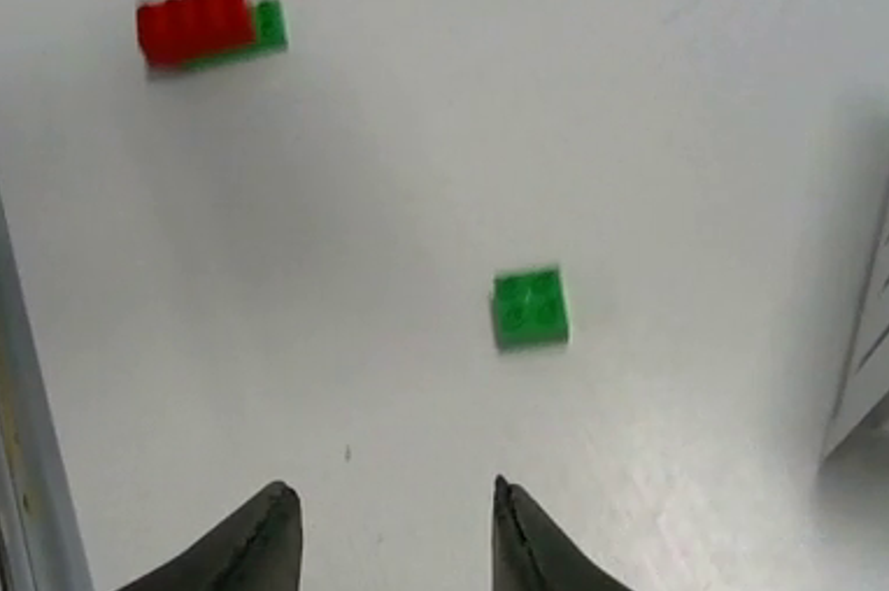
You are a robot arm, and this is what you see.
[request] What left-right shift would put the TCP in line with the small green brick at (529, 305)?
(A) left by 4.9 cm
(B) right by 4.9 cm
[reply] (B)
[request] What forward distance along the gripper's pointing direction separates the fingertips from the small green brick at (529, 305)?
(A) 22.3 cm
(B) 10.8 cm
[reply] (A)
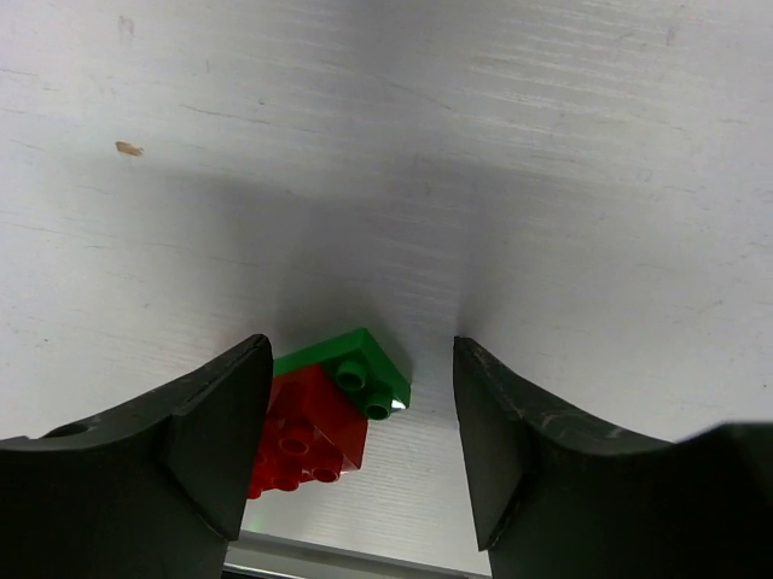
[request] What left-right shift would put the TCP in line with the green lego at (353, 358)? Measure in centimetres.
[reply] Left by 0.2 cm.
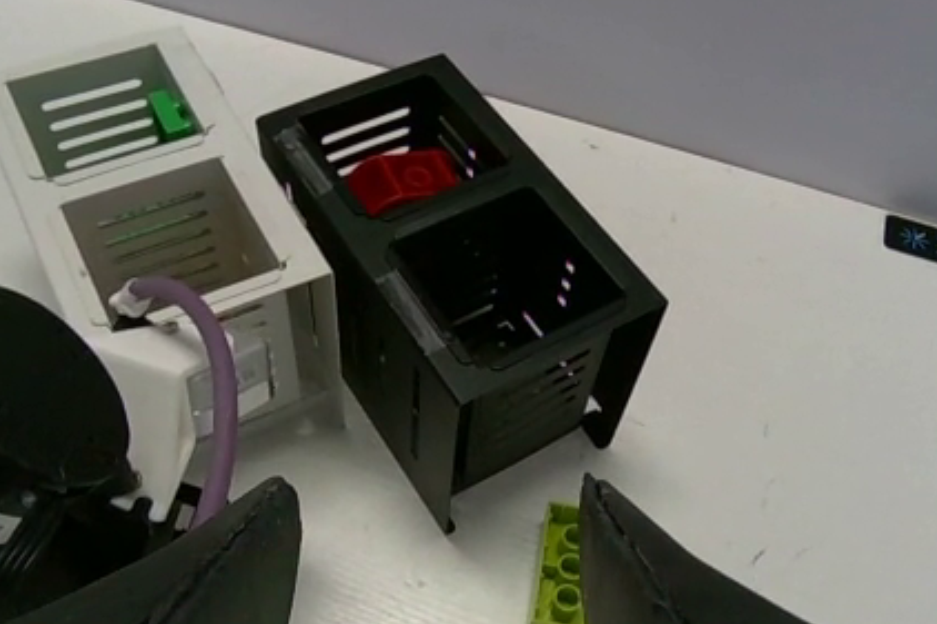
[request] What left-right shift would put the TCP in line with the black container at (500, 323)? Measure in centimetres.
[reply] Right by 2.0 cm.
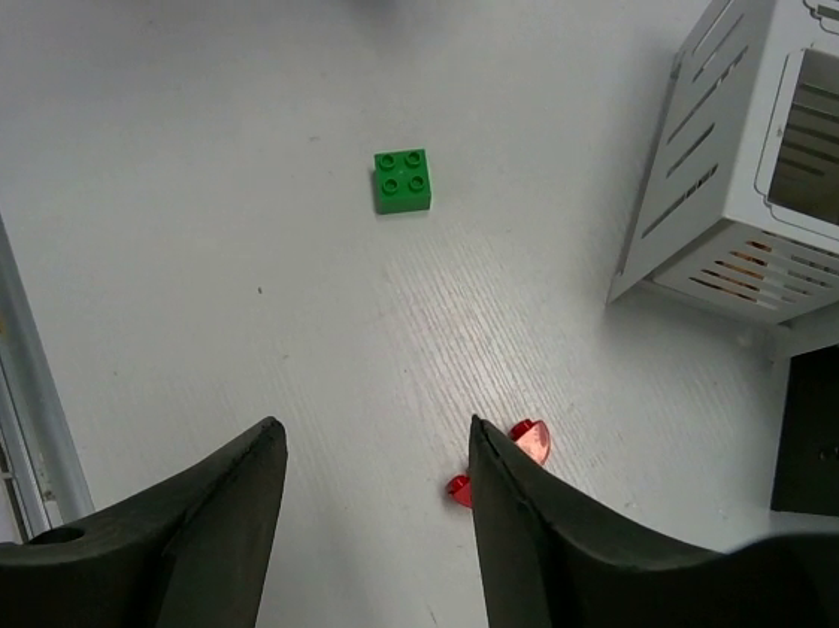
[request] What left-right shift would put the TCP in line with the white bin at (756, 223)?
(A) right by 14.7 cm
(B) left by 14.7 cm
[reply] (A)
